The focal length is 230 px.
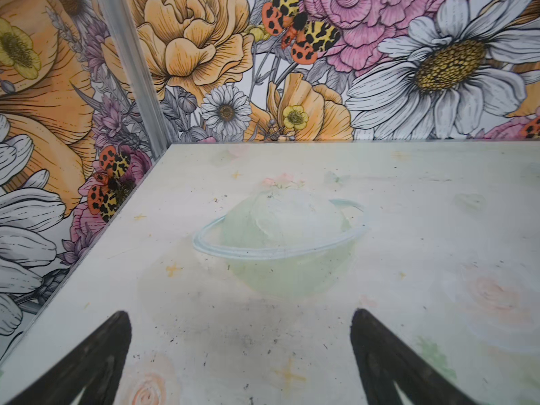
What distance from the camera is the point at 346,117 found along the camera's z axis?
54.1cm

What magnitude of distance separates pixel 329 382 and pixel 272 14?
0.53 m

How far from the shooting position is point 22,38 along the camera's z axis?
0.27 meters

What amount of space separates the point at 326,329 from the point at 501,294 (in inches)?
7.73

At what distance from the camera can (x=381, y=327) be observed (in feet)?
0.29

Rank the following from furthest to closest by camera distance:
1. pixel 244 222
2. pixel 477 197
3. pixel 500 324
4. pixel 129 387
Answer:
pixel 477 197, pixel 244 222, pixel 500 324, pixel 129 387

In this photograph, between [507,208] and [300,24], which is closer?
[507,208]

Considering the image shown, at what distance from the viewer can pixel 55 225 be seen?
0.33m

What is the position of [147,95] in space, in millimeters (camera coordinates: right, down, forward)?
(-296, -242, 510)

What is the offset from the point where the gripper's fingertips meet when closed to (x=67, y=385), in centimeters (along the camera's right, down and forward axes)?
(-4.2, -0.2, -3.8)

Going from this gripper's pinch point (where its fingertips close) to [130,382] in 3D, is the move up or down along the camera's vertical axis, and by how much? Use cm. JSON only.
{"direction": "down", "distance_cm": 12.1}

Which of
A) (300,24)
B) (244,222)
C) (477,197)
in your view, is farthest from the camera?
(300,24)

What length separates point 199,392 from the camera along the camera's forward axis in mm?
216

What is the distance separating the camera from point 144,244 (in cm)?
33.8

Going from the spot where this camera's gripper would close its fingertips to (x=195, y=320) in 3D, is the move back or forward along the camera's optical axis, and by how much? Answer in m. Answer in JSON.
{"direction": "forward", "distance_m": 0.166}

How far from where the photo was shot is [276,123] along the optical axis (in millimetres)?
560

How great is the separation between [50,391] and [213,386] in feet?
0.68

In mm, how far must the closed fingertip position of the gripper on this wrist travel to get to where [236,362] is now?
175

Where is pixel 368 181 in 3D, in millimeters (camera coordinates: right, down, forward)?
(173, -36, 432)

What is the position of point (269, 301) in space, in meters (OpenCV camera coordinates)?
(-0.003, 0.110, 0.277)

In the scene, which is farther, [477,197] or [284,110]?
[284,110]

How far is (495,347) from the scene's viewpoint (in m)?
0.25

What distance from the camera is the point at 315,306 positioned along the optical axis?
0.28 metres

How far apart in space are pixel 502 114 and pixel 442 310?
465 mm

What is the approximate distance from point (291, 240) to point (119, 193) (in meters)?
0.39

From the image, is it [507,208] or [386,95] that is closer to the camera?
[507,208]

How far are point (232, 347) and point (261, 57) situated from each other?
1.598 feet
